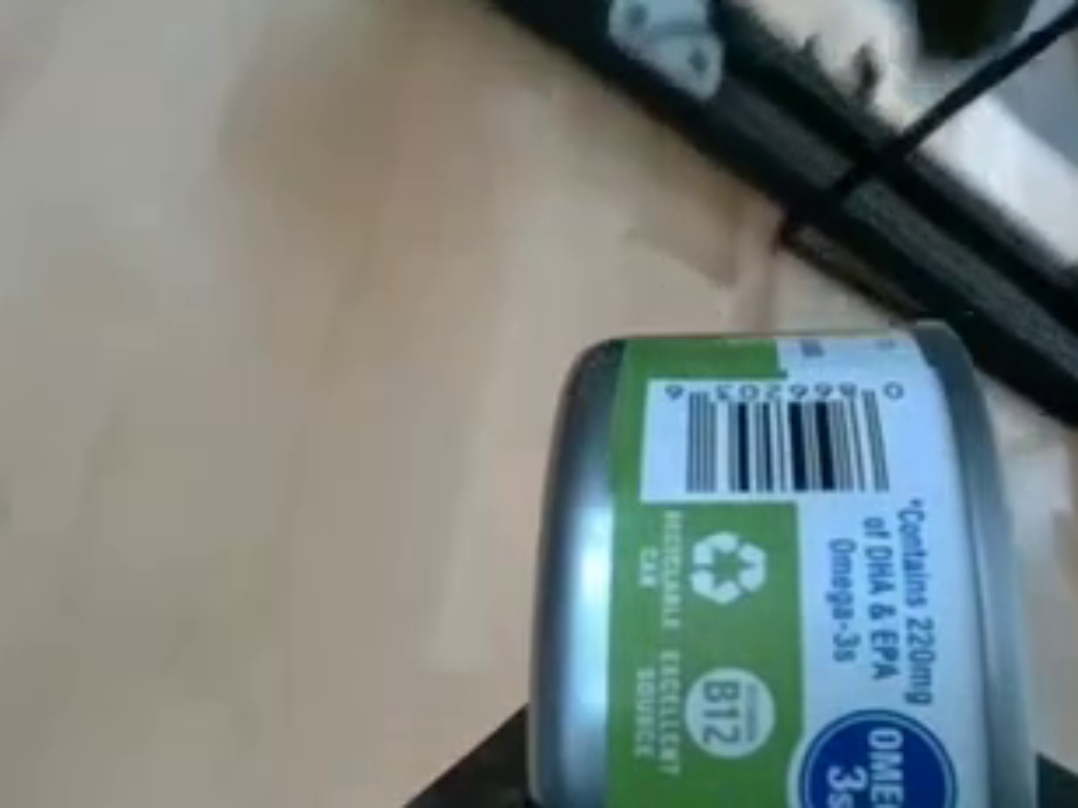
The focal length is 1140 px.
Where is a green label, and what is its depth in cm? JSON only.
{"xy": [785, 753], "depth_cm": 8.0}
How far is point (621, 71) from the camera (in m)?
0.422
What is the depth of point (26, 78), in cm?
28.5
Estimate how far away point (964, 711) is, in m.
0.079
